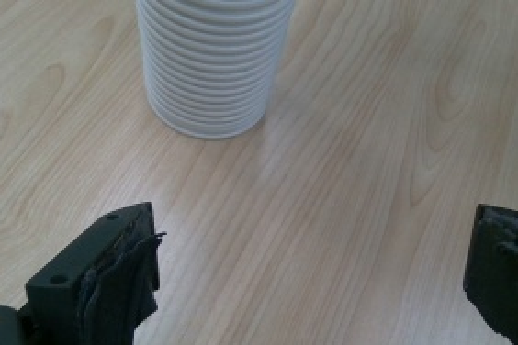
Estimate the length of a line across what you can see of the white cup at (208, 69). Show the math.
True size ≈ 6.8 cm
Edge pixels: (144, 69), (276, 69)
Apparent size = 276 - 144 = 132 px
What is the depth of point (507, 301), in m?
0.073
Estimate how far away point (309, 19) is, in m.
0.288
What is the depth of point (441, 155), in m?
0.257
